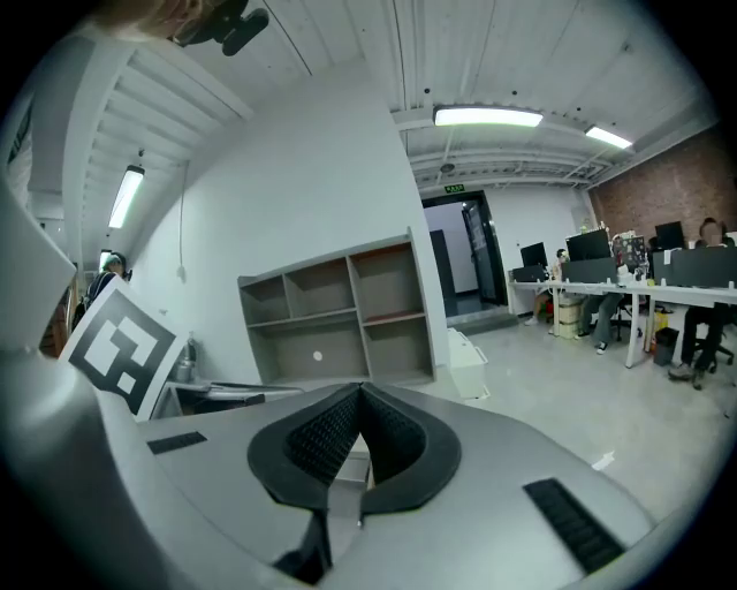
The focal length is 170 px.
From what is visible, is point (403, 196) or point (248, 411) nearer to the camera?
point (248, 411)

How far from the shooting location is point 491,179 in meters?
2.468

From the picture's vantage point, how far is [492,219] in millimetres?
2832

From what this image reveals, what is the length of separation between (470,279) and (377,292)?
3773 mm

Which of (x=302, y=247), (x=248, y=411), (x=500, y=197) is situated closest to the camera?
(x=248, y=411)

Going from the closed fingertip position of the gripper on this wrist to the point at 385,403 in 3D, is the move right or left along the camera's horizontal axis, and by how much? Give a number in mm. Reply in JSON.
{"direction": "right", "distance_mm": 18}

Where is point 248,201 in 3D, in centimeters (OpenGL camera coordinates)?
(-71.4, 57.1, -86.9)

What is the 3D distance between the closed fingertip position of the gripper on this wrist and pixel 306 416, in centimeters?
4.3

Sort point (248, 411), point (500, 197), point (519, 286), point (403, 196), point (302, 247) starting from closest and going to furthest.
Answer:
1. point (248, 411)
2. point (403, 196)
3. point (302, 247)
4. point (519, 286)
5. point (500, 197)

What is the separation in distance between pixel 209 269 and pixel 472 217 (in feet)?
14.538

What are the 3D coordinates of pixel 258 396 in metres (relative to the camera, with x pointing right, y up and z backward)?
(-0.112, -0.107, -0.150)

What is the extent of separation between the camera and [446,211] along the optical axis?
11.919 feet

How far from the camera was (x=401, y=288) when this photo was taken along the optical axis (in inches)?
29.30

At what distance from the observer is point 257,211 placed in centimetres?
85.8

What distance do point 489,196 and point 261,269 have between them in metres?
4.076

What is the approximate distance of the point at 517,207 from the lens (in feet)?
8.694

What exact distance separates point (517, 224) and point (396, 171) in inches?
142.45

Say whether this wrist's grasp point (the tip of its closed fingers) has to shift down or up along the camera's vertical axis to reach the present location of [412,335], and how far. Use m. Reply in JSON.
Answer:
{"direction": "down", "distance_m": 0.131}

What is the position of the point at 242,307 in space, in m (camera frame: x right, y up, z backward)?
(-0.638, -0.065, -0.794)

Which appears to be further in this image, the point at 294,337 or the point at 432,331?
the point at 294,337

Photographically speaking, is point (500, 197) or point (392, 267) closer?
point (392, 267)

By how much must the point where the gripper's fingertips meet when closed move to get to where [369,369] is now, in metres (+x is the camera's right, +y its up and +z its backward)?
(0.022, -0.256, -0.580)

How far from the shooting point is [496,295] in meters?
3.041

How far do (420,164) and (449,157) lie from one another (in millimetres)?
437

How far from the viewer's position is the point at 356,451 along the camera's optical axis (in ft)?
1.188

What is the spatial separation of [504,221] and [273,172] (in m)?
3.912

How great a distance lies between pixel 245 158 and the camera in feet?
2.820
